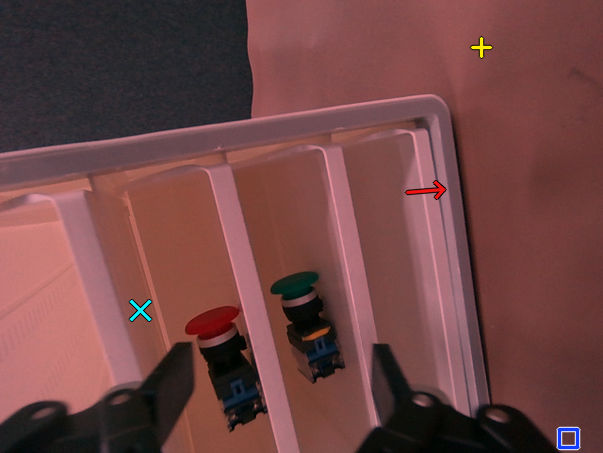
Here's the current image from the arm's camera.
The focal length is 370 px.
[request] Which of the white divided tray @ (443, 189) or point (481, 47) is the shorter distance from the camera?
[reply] point (481, 47)
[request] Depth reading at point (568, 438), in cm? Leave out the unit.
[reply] 22
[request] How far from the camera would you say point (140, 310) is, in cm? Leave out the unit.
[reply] 21
